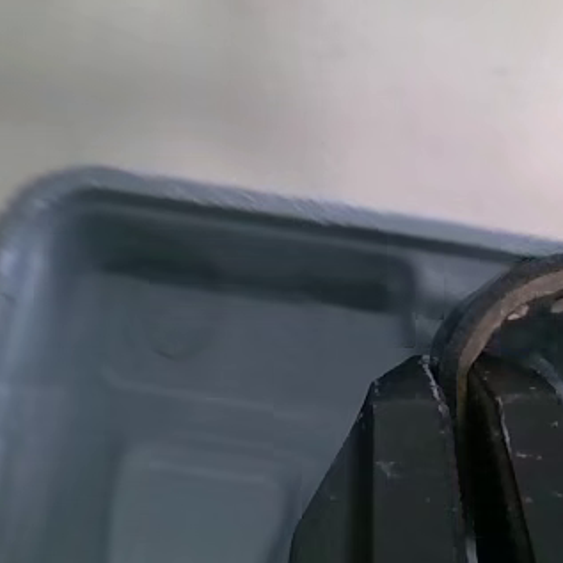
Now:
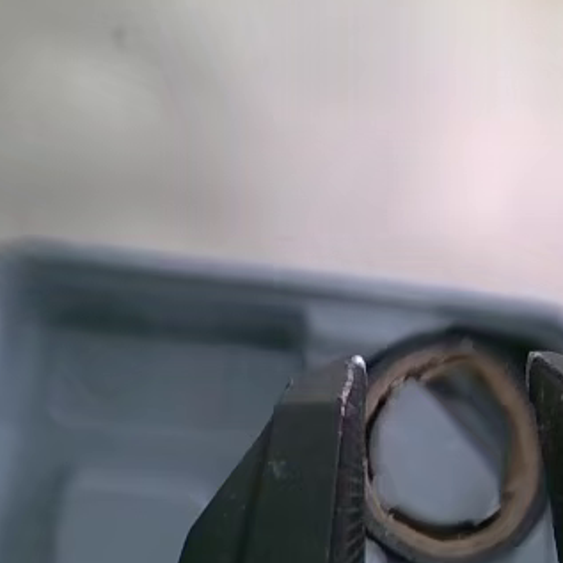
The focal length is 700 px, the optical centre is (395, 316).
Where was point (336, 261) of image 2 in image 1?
[445, 207]
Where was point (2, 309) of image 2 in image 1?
[51, 250]
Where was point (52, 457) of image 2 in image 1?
[107, 429]
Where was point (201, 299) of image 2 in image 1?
[290, 246]
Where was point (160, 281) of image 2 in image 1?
[242, 222]
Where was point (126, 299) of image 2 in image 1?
[199, 243]
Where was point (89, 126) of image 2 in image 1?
[153, 34]
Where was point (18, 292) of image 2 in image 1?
[71, 229]
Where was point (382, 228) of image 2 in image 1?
[501, 168]
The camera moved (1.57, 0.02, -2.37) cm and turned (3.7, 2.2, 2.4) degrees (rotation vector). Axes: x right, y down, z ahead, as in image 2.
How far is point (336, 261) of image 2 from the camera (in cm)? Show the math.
In image 1: (445, 207)
Lens distortion: small
Without the rotation = (445, 207) rotated by (-3.7, -2.2, -2.4) degrees = (414, 252)
Parallax in x = 414 - 336 = 78 px
Pixels from centre = 414 - 395 = 19 px
Depth = (focal length * move right - pixels from centre * move ahead) / parallax = (700 * 1.57 - 19 * (-2.37)) / 78 = (1099 - (-45.03)) / 78 = 1144.03 / 78 = 14.7 cm
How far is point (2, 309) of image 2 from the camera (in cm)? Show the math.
In image 1: (51, 250)
Lens distortion: too large to triangulate
Depth by eye: about 12.5 cm
